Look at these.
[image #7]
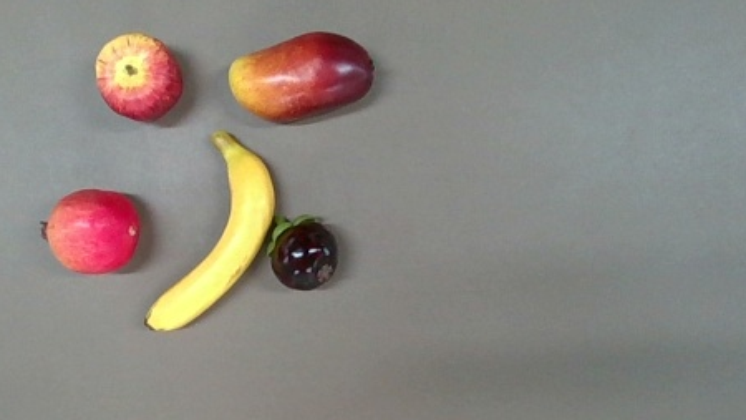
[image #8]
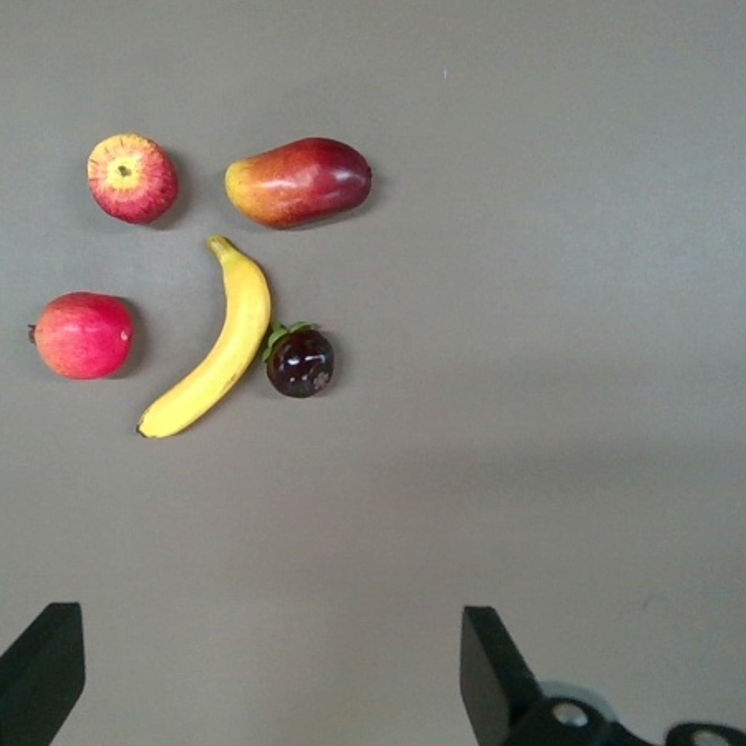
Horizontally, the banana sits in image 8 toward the left.
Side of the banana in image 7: left.
